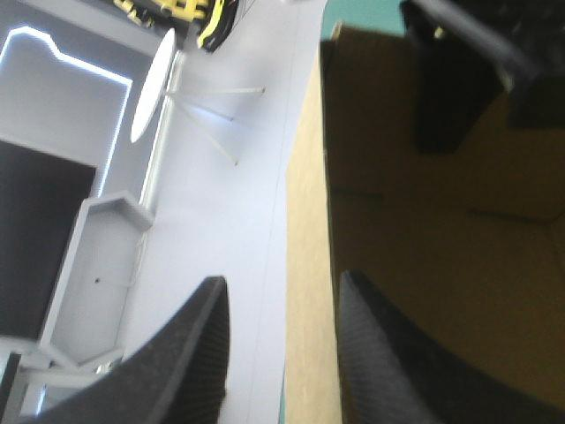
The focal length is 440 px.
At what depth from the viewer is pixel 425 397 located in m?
0.063

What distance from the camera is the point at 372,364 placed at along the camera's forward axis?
85 millimetres

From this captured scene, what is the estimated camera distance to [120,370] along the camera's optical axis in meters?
0.073

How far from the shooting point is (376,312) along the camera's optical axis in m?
0.092

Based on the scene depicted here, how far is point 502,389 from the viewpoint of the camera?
0.215 ft

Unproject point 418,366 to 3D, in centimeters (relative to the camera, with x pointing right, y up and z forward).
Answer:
(2.3, -2.9, 7.3)

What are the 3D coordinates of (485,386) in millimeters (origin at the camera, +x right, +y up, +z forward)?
(31, -30, 67)

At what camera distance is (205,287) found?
107 mm

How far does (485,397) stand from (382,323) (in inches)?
1.04

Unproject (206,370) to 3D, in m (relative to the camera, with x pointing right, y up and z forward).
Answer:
(-0.015, -0.037, 0.091)

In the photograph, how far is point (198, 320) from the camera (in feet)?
0.299

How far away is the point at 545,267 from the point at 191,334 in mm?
262

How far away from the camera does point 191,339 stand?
0.084m

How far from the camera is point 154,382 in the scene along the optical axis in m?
0.070

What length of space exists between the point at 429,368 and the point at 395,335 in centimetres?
1.2

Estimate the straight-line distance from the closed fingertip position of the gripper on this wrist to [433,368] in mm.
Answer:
53

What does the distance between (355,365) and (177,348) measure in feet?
0.141

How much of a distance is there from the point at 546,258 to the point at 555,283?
0.64 inches

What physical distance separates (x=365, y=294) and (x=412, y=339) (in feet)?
0.063
